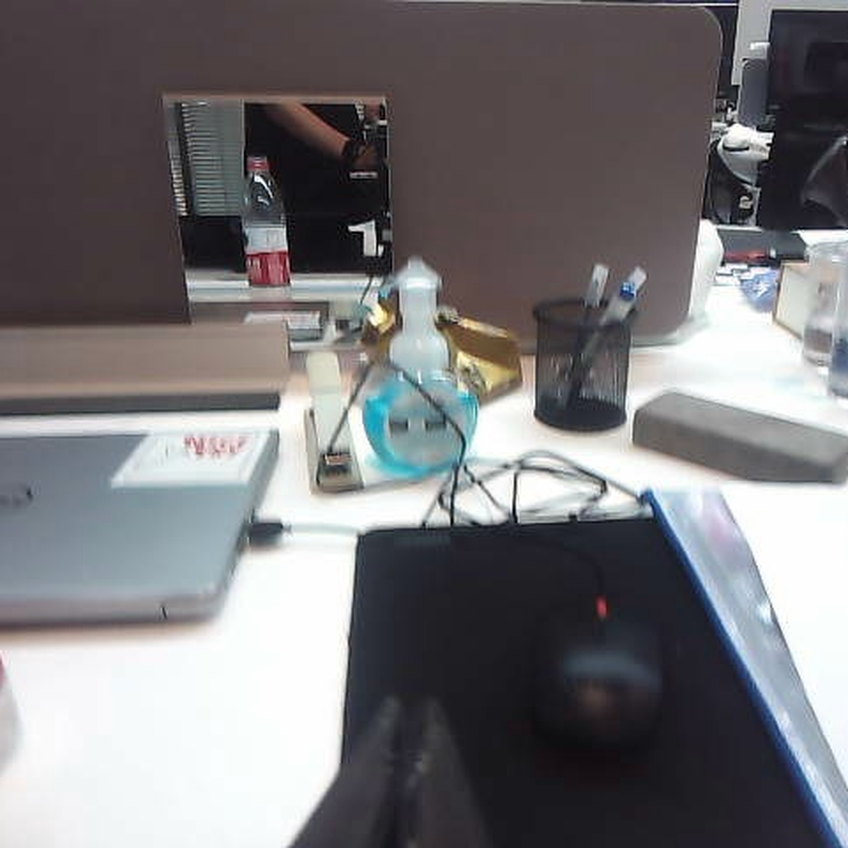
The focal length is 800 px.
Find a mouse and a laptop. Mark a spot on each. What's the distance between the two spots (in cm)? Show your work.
Mouse: pixel (598, 663), depth: about 37.3 cm
Laptop: pixel (115, 525), depth: about 50.2 cm
Gap across the image: about 28.7 cm
Depth gap = 50.2 - 37.3 = 12.9 cm
Distance = sqrt(gap across the image^2 + depth gap^2) = sqrt(28.7^2 + 12.9^2) = 31.5 cm
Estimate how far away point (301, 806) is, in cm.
33.6
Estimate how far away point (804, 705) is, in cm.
38.0
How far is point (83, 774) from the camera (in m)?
0.350
